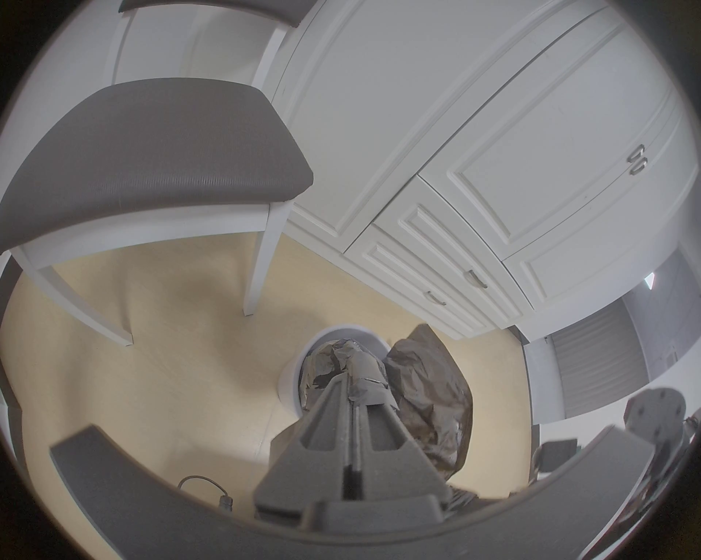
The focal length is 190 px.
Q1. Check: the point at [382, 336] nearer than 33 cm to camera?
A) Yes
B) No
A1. B

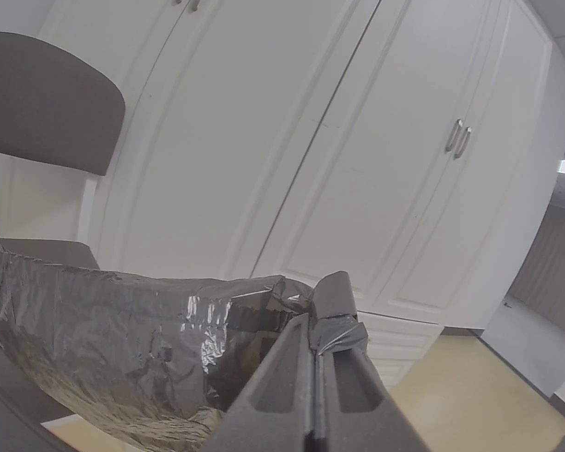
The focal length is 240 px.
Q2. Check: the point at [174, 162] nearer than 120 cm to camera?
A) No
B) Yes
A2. B

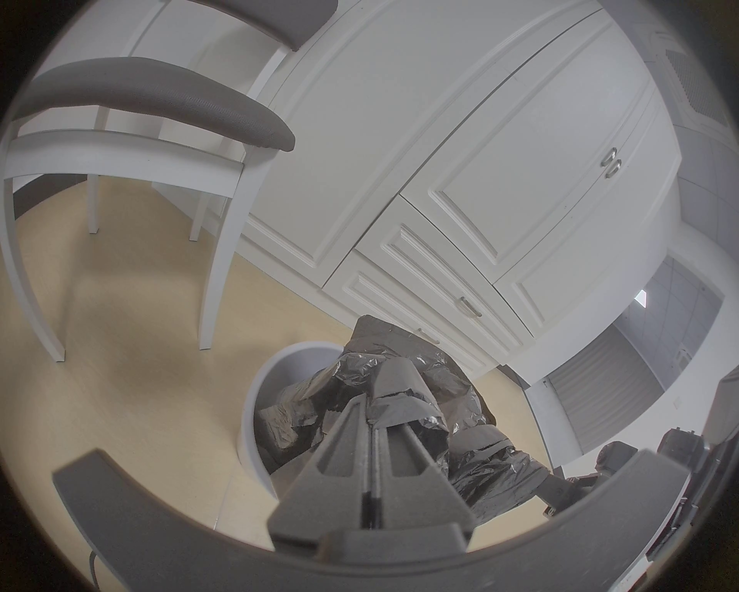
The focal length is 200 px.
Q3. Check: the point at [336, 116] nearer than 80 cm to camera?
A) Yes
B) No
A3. A

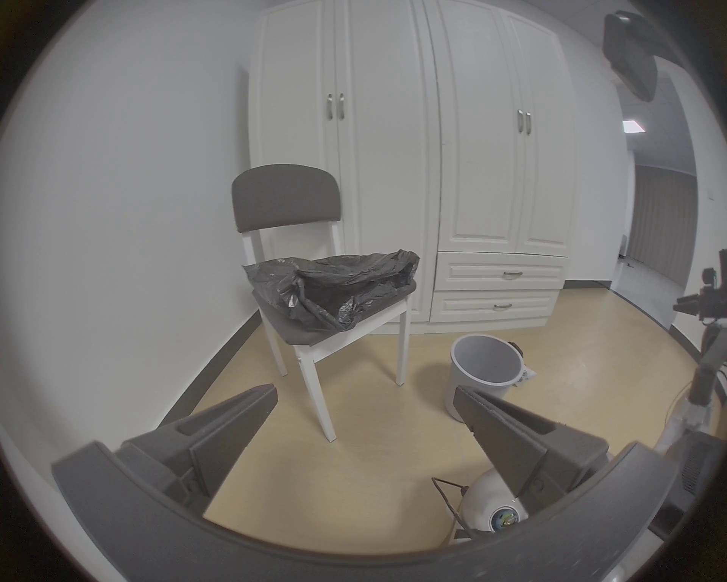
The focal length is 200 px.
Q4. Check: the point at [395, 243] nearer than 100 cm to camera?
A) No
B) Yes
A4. B

